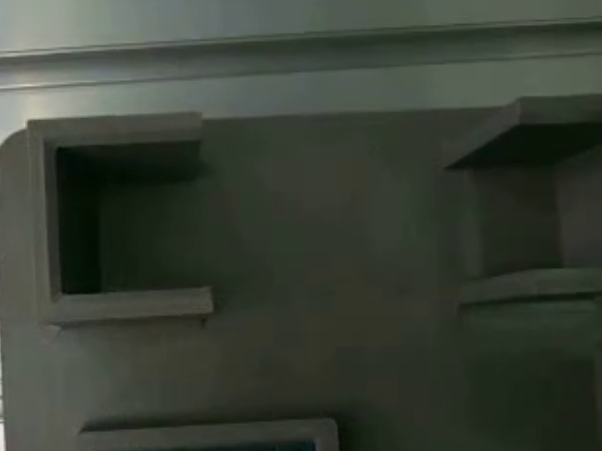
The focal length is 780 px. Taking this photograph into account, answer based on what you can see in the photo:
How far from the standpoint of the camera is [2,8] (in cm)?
18.7

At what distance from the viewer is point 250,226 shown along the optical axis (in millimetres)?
185

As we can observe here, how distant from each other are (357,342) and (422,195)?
38 millimetres

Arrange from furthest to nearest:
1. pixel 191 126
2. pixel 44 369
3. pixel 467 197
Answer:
1. pixel 467 197
2. pixel 44 369
3. pixel 191 126

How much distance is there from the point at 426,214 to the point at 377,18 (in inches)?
2.02

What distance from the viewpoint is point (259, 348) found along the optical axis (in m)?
0.182

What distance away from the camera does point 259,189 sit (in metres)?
0.187

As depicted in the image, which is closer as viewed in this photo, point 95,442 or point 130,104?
point 95,442

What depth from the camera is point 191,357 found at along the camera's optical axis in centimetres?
17.9

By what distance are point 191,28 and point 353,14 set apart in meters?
0.041

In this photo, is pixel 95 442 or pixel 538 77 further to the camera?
pixel 538 77

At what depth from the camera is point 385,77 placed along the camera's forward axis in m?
0.203

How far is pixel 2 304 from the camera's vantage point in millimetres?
173

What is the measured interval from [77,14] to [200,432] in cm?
10.6

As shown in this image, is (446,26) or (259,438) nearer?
(259,438)

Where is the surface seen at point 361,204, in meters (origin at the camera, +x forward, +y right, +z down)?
(0.191, 0.014, -0.005)

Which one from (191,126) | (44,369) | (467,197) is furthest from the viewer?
(467,197)

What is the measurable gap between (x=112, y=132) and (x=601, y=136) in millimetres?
101

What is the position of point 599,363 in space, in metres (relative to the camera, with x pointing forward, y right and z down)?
(0.196, 0.070, 0.034)

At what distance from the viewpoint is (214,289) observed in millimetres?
182

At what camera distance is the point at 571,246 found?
0.635 feet

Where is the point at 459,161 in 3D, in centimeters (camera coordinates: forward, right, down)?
(18.8, 3.6, -1.4)

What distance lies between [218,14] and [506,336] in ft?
0.344
